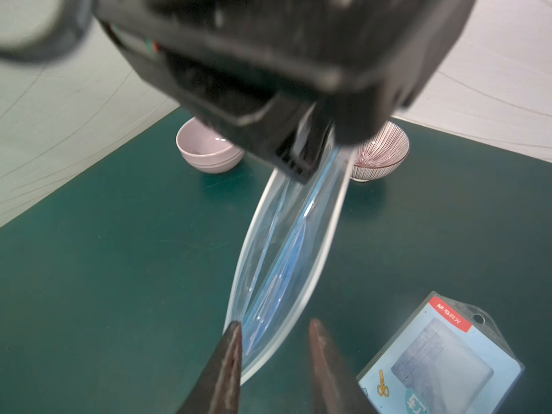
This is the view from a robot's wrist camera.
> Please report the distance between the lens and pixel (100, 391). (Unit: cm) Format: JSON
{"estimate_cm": 23.6}
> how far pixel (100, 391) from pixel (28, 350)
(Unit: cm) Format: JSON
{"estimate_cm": 10.9}
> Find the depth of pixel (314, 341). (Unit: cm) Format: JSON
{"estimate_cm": 9.1}
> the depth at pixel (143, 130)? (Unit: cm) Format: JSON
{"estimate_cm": 52.3}
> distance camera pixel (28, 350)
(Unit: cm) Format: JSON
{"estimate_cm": 26.3}
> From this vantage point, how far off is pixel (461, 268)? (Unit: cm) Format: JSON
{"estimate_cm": 28.7}
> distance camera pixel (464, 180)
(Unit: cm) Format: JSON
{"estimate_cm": 36.9}
